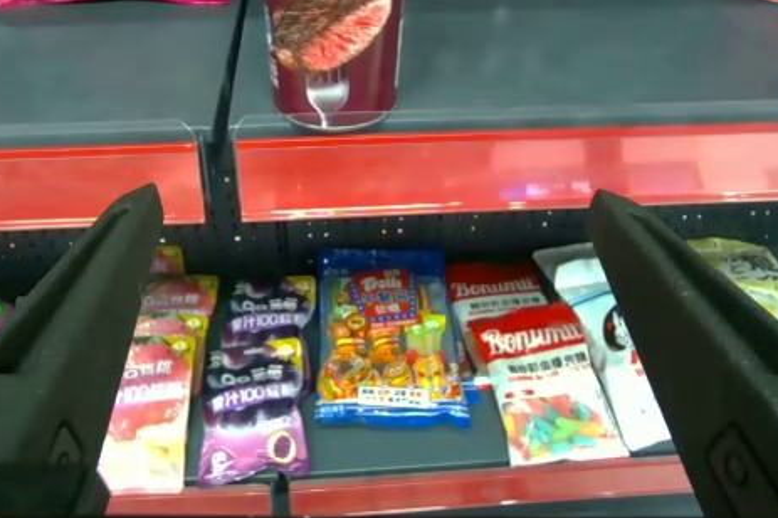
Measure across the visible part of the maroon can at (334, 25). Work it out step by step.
True size ≈ 5.9 cm
Endpoints: (268, 25), (400, 25)
Size in pixels = 400 − 268 = 132 px
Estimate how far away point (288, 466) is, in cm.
54.3
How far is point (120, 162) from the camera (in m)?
0.266
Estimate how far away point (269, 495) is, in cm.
53.9
